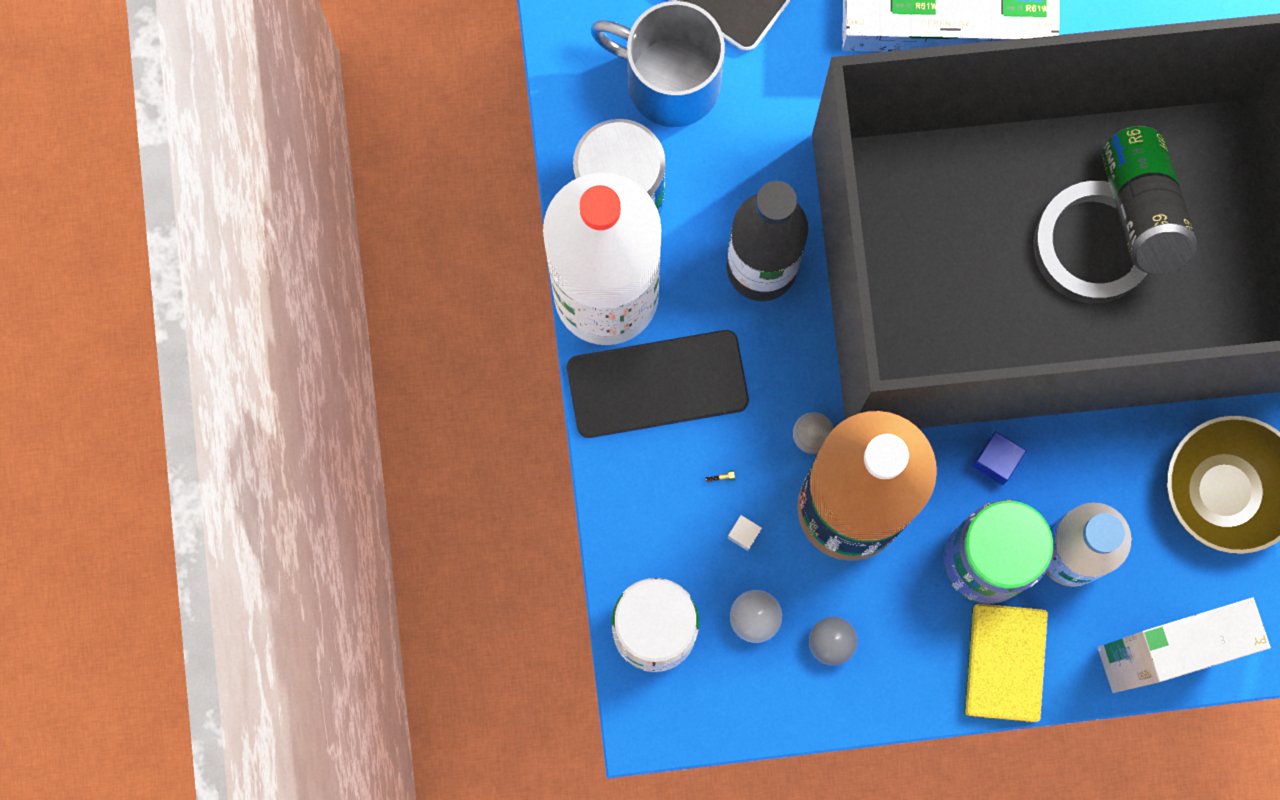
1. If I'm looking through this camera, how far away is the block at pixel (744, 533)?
2.02m from the camera.
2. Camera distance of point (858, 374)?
That's 1.91m.
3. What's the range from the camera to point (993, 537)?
Depth: 1.91m.
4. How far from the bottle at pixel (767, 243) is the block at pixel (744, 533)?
That's roughly 0.26m.
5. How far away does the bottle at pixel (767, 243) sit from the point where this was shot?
I'd say 1.91m.
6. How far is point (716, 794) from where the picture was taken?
Looks like 2.93m.
